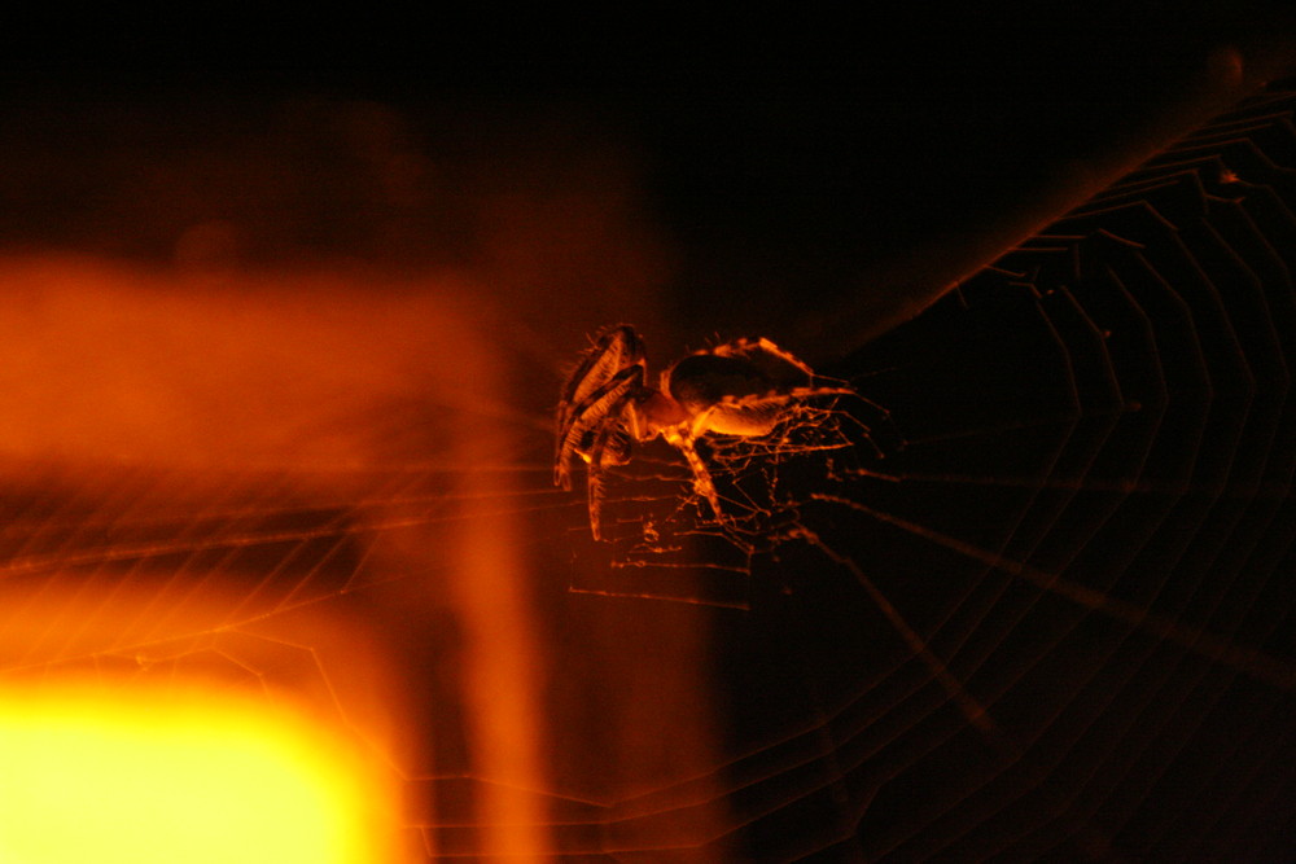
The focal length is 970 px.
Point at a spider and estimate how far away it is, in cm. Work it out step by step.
Location: (673, 404)
Opposite edges: (559, 430), (854, 391)
Size in the image = √((854 − 559)² + (430 − 391)²) = 298 px
Actual size ≈ 2.5 cm
Distance = focal length × actual size ÷ size in the image = 970 × 2.5 ÷ 298 = 8.1 cm
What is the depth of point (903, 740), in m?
0.078
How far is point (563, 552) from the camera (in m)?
0.087
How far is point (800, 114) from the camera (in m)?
0.089
